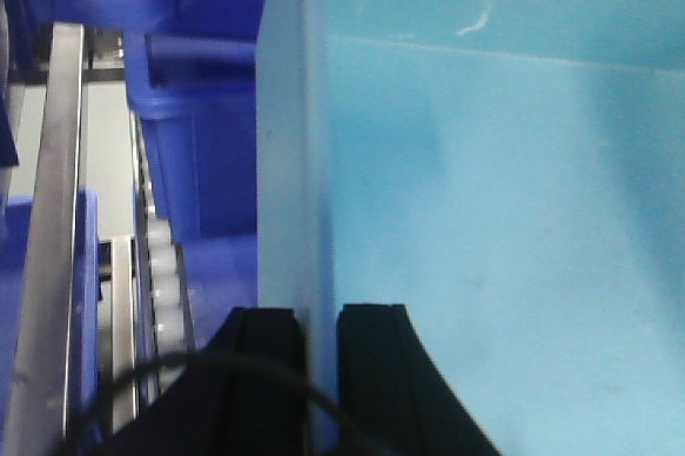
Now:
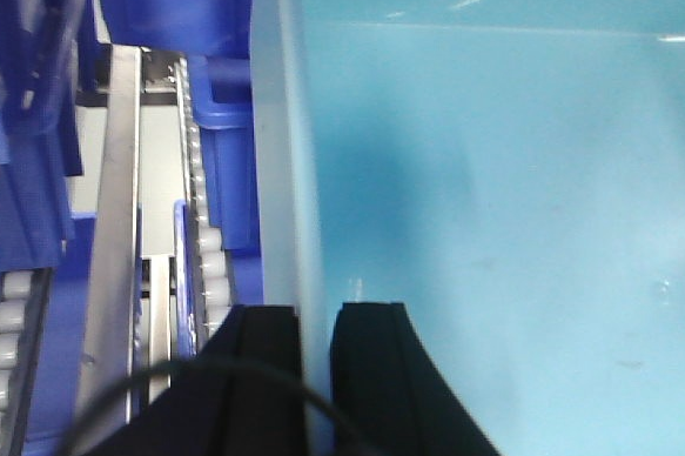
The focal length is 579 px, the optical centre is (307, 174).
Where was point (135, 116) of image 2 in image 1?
[77, 97]
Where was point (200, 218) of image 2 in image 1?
[148, 208]
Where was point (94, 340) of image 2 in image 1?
[26, 356]
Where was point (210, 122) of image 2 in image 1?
[149, 111]
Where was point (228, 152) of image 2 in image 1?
[172, 142]
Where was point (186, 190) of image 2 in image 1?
[134, 177]
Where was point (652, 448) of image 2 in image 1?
out of view
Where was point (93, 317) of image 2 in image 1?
[27, 328]
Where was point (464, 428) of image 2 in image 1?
on the gripper
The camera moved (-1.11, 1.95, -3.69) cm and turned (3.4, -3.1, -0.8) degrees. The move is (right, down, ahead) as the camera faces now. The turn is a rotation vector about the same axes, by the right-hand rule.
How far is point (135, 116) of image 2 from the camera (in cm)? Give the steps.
Match in image 1: (77, 97)
Lens distortion: small
Without the rotation = (77, 97) rotated by (-3.4, 3.1, 0.8) degrees = (115, 130)
Disparity in x = 115 - 135 = -20 px
Pixels from centre = 115 - 307 = -192 px
Depth = (focal length × move right - pixels from centre × move ahead) / disparity = (579 × (-1.11) - (-192) × (-3.69)) / (-20) = (-642.69 - 708.48) / (-20) = -1351.17 / (-20) = 67.6 cm
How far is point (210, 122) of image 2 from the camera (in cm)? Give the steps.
Match in image 1: (149, 111)
Lens distortion: small
Without the rotation = (149, 111) rotated by (-3.4, 3.1, 0.8) degrees = (184, 144)
Disparity in x = 184 - 210 = -26 px
Pixels from centre = 184 - 307 = -123 px
Depth = (focal length × move right - pixels from centre × move ahead) / disparity = (579 × (-1.11) - (-123) × (-3.69)) / (-26) = (-642.69 - 453.87) / (-26) = -1096.56 / (-26) = 42.2 cm
